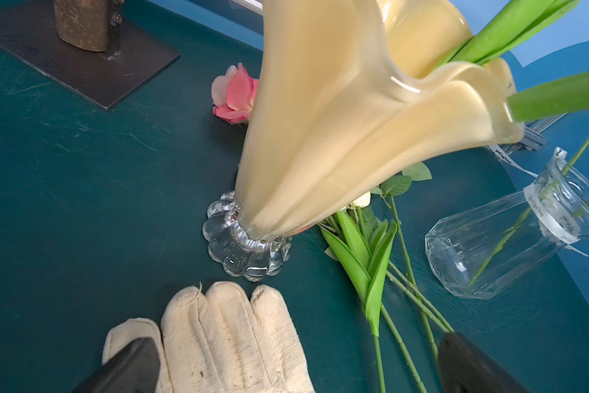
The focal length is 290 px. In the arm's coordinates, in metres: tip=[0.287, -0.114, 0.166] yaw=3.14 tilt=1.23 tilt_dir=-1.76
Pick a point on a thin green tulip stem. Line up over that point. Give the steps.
Thin green tulip stem: at (415, 375)
Going straight down, the gripper lands at: (198, 388)
Offset right in the image ≈ 0.206 m
Offset up in the image ≈ 0.019 m
Image right, in the arm's axes = (cos(yaw), sin(yaw)) = (cos(3.14), sin(3.14)) = (-1.000, 0.002)
Image up, in the arm's axes = (-sin(yaw), cos(yaw)) = (-0.002, -1.000)
Move = offset right * image right + offset up * image up = 0.206 * (-1.000, 0.002) + 0.019 * (-0.002, -1.000) = (-0.206, -0.019) m
New position = tip + move = (0.287, -0.114) + (-0.206, -0.019) = (0.081, -0.133) m
Distance to move = sqrt((-0.206)^2 + (-0.019)^2) = 0.207 m
Lined up before moving (within 0.02 m)? 0.207 >= 0.02, so no
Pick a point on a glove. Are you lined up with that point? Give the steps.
Glove: at (232, 357)
Going straight down, the gripper lands at: (198, 388)
Offset right in the image ≈ 0.021 m
Offset up in the image ≈ 0.018 m
Image right, in the arm's axes = (cos(yaw), sin(yaw)) = (cos(3.14), sin(3.14)) = (-1.000, 0.002)
Image up, in the arm's axes = (-sin(yaw), cos(yaw)) = (-0.002, -1.000)
Move = offset right * image right + offset up * image up = 0.021 * (-1.000, 0.002) + 0.018 * (-0.002, -1.000) = (-0.021, -0.018) m
New position = tip + move = (0.287, -0.114) + (-0.021, -0.018) = (0.266, -0.132) m
Distance to move = sqrt((-0.021)^2 + (-0.018)^2) = 0.028 m
Lined up (within 0.02 m)? 0.028 >= 0.02, so no
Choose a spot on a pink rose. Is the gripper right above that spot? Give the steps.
Pink rose: at (232, 87)
Going straight down, the gripper lands at: (198, 388)
Offset right in the image ≈ -0.027 m (measured in the arm's xy plane; from this camera angle, the point appears right of the landing spot)
Offset up in the image ≈ 0.254 m
Image right, in the arm's axes = (cos(yaw), sin(yaw)) = (cos(3.14), sin(3.14)) = (-1.000, 0.002)
Image up, in the arm's axes = (-sin(yaw), cos(yaw)) = (-0.002, -1.000)
Move = offset right * image right + offset up * image up = -0.027 * (-1.000, 0.002) + 0.254 * (-0.002, -1.000) = (0.026, -0.254) m
New position = tip + move = (0.287, -0.114) + (0.026, -0.254) = (0.313, -0.368) m
Distance to move = sqrt(0.026^2 + (-0.254)^2) = 0.255 m
Lined up (within 0.02 m)? 0.255 >= 0.02, so no
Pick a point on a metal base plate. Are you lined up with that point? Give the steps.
Metal base plate: at (19, 28)
Going straight down, the gripper lands at: (198, 388)
Offset right in the image ≈ -0.230 m
Offset up in the image ≈ 0.260 m
Image right, in the arm's axes = (cos(yaw), sin(yaw)) = (cos(3.14), sin(3.14)) = (-1.000, 0.002)
Image up, in the arm's axes = (-sin(yaw), cos(yaw)) = (-0.002, -1.000)
Move = offset right * image right + offset up * image up = -0.230 * (-1.000, 0.002) + 0.260 * (-0.002, -1.000) = (0.229, -0.260) m
New position = tip + move = (0.287, -0.114) + (0.229, -0.260) = (0.516, -0.374) m
Distance to move = sqrt(0.229^2 + (-0.260)^2) = 0.346 m
Lined up (within 0.02 m)? 0.346 >= 0.02, so no
